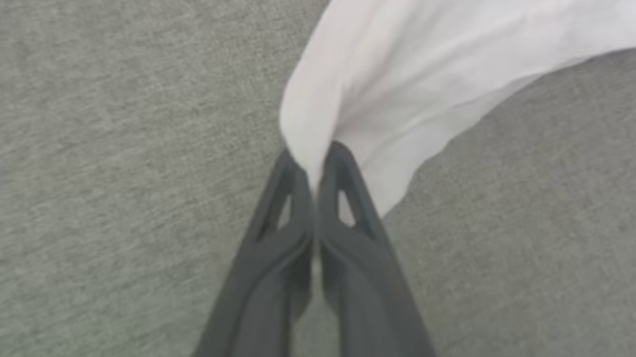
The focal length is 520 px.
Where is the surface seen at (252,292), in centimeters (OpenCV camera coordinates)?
(-0.9, 1.5, 7.2)

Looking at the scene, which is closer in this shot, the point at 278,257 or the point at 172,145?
the point at 278,257

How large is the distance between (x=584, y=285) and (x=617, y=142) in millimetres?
41

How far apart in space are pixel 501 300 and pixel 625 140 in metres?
0.058

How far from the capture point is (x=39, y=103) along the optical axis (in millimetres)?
133

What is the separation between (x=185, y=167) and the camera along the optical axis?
132mm

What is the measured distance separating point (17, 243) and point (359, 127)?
3.39 inches

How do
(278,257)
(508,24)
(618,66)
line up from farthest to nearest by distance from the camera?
(618,66) → (508,24) → (278,257)

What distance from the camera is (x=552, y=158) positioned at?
0.454 feet

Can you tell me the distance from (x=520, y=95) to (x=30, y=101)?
0.131 m

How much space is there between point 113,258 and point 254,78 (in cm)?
5.6

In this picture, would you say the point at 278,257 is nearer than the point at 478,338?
Yes

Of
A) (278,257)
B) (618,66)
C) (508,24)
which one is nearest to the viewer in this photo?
(278,257)

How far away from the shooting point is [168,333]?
4.99 inches

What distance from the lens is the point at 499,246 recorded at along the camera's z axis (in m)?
0.134

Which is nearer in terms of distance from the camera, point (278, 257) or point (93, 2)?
point (278, 257)

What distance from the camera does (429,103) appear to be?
0.124 metres

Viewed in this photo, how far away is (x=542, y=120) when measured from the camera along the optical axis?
0.140 m

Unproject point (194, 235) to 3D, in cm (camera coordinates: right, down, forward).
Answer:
(-3.0, 1.4, 13.0)

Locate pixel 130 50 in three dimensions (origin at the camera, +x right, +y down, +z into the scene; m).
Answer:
(-0.050, -0.034, 0.137)

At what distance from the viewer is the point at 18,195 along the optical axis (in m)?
0.129

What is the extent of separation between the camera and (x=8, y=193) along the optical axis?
0.129m

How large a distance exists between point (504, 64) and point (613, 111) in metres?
0.044
